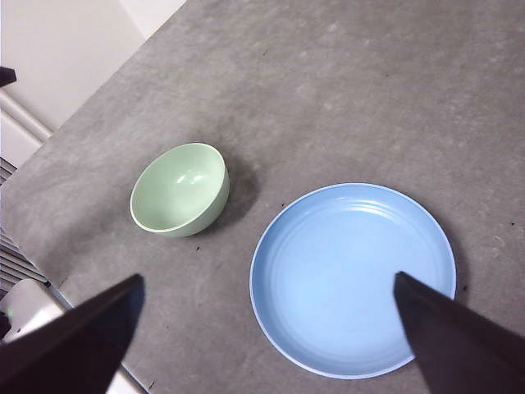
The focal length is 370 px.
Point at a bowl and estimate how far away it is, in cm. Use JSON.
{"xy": [181, 188], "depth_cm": 54.3}
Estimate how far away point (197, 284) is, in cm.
44.4
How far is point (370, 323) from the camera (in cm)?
35.2
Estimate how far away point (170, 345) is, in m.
0.41
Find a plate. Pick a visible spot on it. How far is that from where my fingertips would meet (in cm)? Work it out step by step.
Where the fingertips would meet: pixel (272, 284), depth ≈ 12.3 cm
Plate: pixel (353, 279), depth ≈ 38.0 cm
Ahead = object depth − fingertip depth = 38.0 − 12.3 = 25.7 cm
Right of the fingertips ≈ 8.6 cm
Down from the fingertips ≈ 5.6 cm
Straight-line distance = √(ahead² + right² + down²) = √(25.7² + 8.6² + 5.6²) = 27.7 cm
